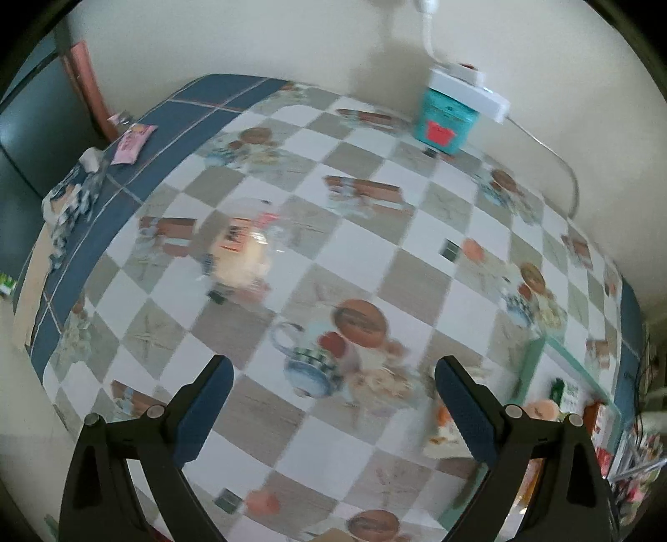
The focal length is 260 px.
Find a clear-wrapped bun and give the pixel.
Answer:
[239,259]

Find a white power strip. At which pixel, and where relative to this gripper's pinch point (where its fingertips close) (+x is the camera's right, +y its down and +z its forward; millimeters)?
(471, 89), offset (180, -291, 91)

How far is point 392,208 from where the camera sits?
275mm

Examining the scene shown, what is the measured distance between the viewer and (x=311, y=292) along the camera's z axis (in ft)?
0.766

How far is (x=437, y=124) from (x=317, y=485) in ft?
1.464

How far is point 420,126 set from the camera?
310 millimetres

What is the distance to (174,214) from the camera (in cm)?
25.6

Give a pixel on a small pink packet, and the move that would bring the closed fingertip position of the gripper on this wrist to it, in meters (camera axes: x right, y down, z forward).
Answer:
[133, 144], offset (-0.326, -0.269, 0.143)

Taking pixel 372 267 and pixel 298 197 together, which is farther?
pixel 298 197

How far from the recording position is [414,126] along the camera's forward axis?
348 mm

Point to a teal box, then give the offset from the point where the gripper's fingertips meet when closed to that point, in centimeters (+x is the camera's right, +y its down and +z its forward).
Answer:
[444,124], offset (15.6, -26.1, 15.1)

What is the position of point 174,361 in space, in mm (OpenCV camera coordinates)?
(-147, 70, 199)

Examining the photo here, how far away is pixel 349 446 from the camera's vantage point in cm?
18.6

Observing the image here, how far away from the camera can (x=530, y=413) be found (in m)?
0.183

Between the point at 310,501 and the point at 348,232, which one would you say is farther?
the point at 348,232

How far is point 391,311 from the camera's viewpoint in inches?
9.15

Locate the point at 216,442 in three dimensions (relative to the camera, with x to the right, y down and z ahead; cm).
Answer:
(-10.1, 13.5, 17.6)

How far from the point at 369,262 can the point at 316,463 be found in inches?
7.59

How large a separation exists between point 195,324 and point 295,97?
1.315ft

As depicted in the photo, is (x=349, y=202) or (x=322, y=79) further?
(x=322, y=79)

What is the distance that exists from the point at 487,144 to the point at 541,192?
134 mm
